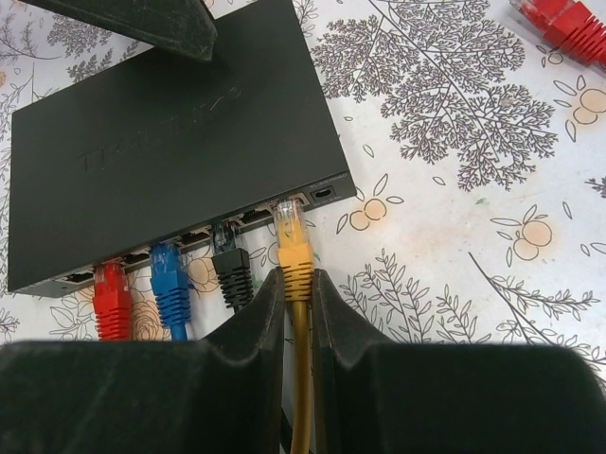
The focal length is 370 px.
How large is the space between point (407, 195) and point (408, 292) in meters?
0.04

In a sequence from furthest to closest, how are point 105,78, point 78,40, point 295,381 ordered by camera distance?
point 78,40
point 105,78
point 295,381

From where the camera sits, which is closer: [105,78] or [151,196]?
[151,196]

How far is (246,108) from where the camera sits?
0.513 feet

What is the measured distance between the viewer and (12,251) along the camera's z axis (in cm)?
16.9

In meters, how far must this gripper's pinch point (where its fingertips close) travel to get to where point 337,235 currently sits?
0.03

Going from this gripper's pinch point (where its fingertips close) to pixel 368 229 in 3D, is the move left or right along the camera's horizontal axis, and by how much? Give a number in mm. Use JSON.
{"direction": "right", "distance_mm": 29}

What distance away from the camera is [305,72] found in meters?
0.15

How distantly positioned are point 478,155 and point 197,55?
12.0cm

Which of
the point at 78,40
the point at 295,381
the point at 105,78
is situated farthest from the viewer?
the point at 78,40

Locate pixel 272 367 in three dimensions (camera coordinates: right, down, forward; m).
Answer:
(-0.007, 0.031, 0.084)

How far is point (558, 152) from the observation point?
0.472 ft

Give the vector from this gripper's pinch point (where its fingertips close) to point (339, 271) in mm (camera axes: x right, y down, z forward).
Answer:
(16, -2, 4)

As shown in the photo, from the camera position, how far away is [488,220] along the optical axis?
144 mm

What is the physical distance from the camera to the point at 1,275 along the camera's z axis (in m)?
0.20

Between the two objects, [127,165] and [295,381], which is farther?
[127,165]

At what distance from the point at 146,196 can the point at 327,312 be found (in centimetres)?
10.1

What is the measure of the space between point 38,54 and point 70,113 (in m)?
0.11

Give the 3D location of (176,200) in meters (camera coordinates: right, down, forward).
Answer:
(-0.052, -0.012, 0.153)

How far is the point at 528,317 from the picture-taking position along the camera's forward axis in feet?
0.43

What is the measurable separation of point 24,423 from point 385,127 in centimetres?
16.1

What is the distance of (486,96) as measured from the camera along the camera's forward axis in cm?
15.8

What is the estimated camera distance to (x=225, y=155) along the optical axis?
15.3cm

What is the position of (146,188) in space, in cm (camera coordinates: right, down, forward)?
(-6.7, -1.8, 15.8)

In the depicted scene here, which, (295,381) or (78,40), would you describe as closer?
(295,381)

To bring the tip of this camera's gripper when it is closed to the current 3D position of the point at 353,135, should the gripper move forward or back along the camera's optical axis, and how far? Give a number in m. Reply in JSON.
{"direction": "forward", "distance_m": 0.020}
